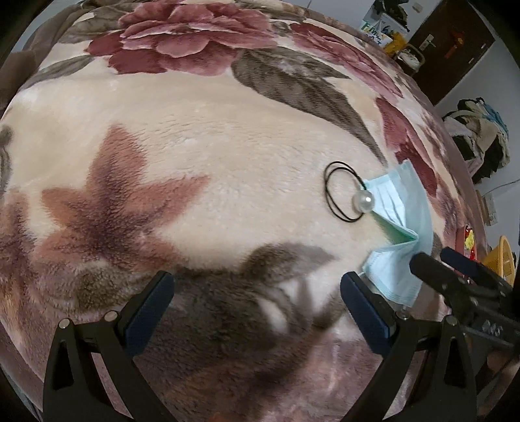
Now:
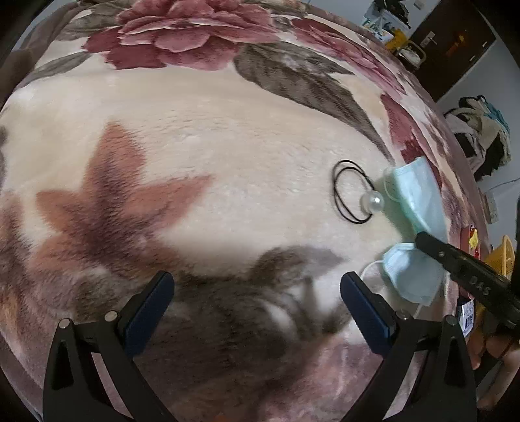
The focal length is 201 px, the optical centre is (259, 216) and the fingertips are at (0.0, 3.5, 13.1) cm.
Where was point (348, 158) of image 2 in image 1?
[340, 160]
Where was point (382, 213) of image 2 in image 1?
[373, 212]
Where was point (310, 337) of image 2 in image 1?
[300, 331]
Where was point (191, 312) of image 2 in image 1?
[185, 303]
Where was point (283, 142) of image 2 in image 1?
[276, 145]
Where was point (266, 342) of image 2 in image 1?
[256, 334]
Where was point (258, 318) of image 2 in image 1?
[249, 311]
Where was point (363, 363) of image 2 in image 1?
[354, 360]
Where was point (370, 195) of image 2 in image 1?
[361, 195]
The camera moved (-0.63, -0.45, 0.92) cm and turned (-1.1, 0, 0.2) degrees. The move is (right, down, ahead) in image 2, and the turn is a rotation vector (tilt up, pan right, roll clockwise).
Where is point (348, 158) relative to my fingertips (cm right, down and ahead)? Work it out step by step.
Same point in image 1: (340, 160)
Lens distortion: too large to triangulate
Estimated depth ≈ 18.7 cm
Right of the camera ≈ 9.2 cm
Down from the camera ≈ -6.0 cm
From the fingertips = (right, down, depth) - fingertips = (9.2, -6.0, 18.7) - (0.0, 3.5, 13.1) = (9.2, -9.5, 5.6) cm
Between the fingers? no
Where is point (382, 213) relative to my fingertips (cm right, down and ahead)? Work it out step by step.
Same point in image 1: (373, 212)
Lens distortion: too large to triangulate
Estimated depth ≈ 18.5 cm
Right of the camera ≈ 13.1 cm
Down from the camera ≈ -0.4 cm
From the fingertips = (right, down, depth) - fingertips = (13.1, -0.4, 18.5) - (0.0, 3.5, 13.1) = (13.1, -3.9, 5.4) cm
Between the fingers? no
